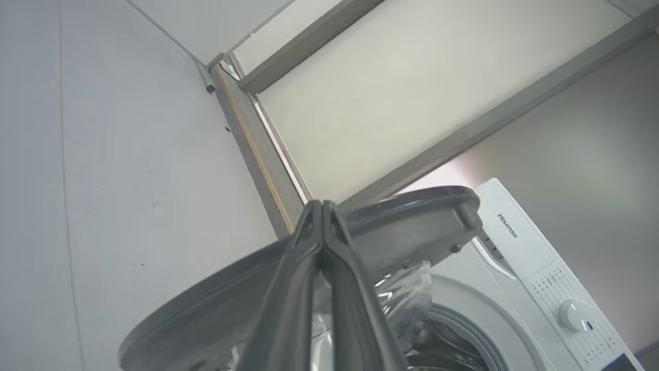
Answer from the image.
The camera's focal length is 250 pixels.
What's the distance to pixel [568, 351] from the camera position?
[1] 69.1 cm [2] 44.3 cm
[2]
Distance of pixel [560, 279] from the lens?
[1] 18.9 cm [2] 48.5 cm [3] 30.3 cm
[2]
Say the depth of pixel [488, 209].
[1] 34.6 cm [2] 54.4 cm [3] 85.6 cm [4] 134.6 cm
[2]
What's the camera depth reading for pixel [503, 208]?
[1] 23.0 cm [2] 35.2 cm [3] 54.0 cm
[3]
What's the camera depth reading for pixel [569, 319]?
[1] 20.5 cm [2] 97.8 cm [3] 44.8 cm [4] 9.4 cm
[3]
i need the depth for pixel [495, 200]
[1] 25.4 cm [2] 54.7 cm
[2]
